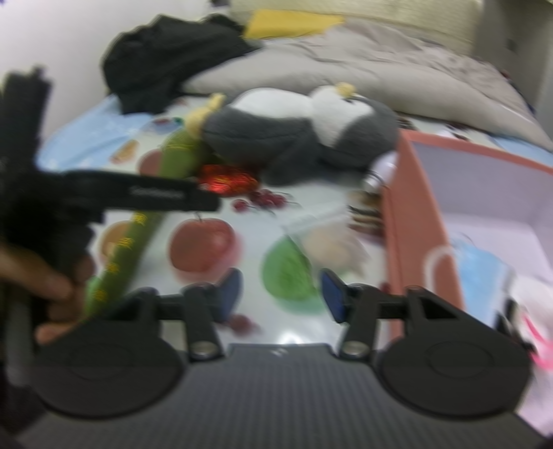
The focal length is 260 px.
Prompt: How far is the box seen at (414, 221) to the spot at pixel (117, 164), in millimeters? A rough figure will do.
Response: 520 mm

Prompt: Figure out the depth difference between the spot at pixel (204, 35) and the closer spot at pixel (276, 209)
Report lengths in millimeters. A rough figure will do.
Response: 295 mm

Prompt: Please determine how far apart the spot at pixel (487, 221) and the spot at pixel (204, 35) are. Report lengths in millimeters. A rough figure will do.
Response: 878 mm

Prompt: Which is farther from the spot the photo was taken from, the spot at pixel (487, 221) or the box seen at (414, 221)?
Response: the spot at pixel (487, 221)

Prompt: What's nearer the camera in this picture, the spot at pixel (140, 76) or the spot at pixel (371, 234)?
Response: the spot at pixel (371, 234)

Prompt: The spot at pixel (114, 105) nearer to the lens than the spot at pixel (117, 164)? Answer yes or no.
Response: no

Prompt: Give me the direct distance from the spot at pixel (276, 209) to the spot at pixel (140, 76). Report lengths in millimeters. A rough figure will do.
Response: 593 mm

